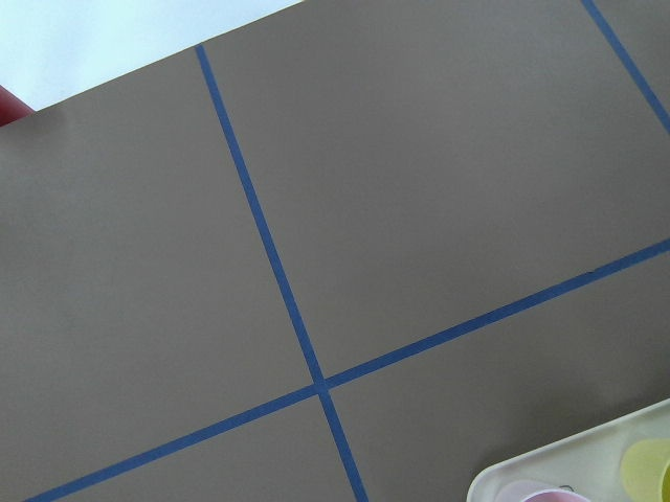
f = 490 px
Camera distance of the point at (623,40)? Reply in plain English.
That's 492mm.
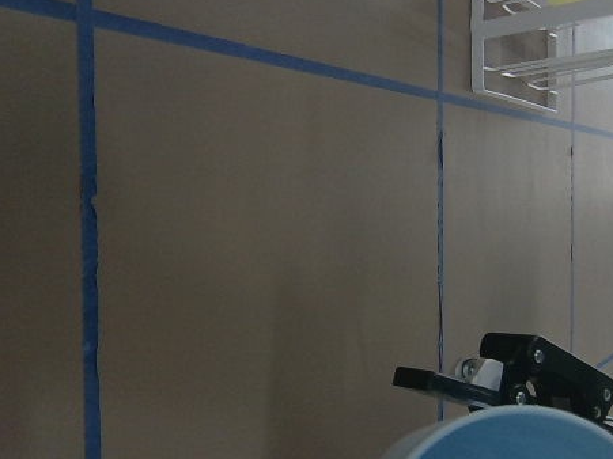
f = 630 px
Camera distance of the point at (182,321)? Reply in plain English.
That's 407mm.
